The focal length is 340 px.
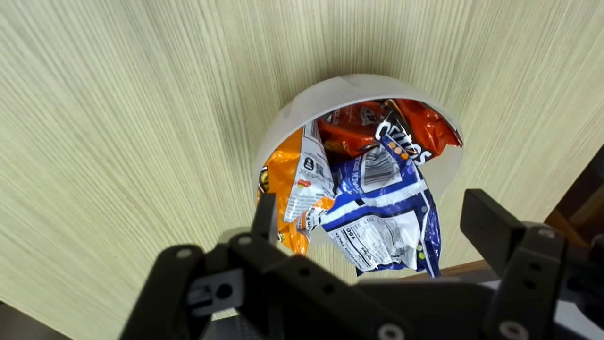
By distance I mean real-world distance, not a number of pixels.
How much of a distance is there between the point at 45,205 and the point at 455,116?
18.92 inches

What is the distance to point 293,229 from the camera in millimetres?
284

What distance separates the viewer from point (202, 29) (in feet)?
0.92

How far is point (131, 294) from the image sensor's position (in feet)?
1.83

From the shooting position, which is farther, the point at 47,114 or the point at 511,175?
the point at 511,175

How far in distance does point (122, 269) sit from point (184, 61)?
1.176 ft

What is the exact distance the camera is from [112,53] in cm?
28.0

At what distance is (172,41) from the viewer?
283mm

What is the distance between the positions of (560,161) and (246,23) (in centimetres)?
50.9

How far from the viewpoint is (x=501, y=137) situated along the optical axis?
1.492ft

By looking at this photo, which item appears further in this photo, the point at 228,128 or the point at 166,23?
the point at 228,128

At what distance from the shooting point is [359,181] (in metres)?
0.28

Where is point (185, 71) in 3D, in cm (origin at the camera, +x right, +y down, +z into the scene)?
(-10.5, -8.4, 30.3)

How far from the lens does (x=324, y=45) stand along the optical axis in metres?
0.31

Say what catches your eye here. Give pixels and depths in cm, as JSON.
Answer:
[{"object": "orange bag", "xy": [285, 181], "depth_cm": 27.2}, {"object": "pale bowl", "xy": [330, 96], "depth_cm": 25.4}]

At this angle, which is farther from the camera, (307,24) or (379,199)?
(307,24)

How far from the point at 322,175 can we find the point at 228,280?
183mm

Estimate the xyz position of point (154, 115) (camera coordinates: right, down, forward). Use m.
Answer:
(-0.144, -0.048, 0.329)
